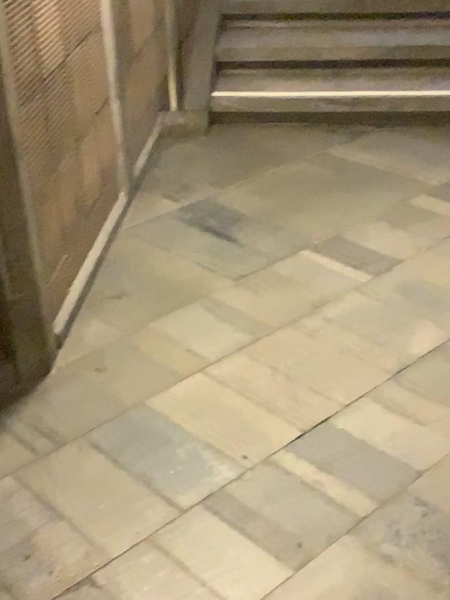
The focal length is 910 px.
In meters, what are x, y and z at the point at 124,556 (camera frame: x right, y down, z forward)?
(-0.21, 0.54, 1.91)

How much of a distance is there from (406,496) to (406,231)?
145 cm

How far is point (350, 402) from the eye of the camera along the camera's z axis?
7.78ft

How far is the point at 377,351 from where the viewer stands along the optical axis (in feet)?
8.49

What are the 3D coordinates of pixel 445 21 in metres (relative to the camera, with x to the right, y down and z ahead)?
(1.12, -1.41, 4.67)

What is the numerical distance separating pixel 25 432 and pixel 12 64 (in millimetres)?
915

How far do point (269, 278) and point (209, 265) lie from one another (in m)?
0.22

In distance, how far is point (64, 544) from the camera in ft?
6.38

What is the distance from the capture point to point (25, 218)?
7.72 ft

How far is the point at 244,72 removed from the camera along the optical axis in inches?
182

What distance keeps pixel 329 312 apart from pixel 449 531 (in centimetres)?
98

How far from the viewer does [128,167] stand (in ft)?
11.8

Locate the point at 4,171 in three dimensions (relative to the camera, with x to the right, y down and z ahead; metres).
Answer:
(-0.54, -0.31, 2.24)

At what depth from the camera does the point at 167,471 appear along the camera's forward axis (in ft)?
7.07

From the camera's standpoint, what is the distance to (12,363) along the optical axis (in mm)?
2445

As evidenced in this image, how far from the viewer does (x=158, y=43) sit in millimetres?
4203
